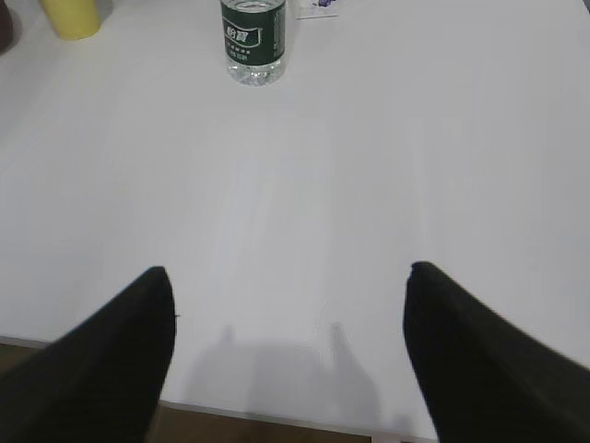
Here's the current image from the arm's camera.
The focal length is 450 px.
The cestbon at (253,41) — depth, in inches? Use a full sentence.

In this image, the depth of the cestbon at (253,41) is roughly 15.4 inches.

The spot at (190,72) — depth, in inches? Use a full sentence.

In this image, the depth of the spot at (190,72) is roughly 17.2 inches.

The spot at (327,353) — depth, in inches? Use a full sentence.

In this image, the depth of the spot at (327,353) is roughly 11.0 inches.

The spot at (71,87) — depth, in inches? Use a full sentence.

In this image, the depth of the spot at (71,87) is roughly 16.6 inches.

The spot at (133,147) — depth, in inches? Use a full sentence.

In this image, the depth of the spot at (133,147) is roughly 14.9 inches.

The spot at (389,39) — depth, in inches? Use a full sentence.

In this image, the depth of the spot at (389,39) is roughly 18.8 inches.

Tell me how far into the scene the spot at (508,305) sits, measured from the camera. Use inches. Use a full sentence.

The spot at (508,305) is at a depth of 11.9 inches.

What depth would a depth sensor at the camera report for the spot at (557,209), in inches? Use a full sentence.

The spot at (557,209) has a depth from the camera of 13.7 inches.

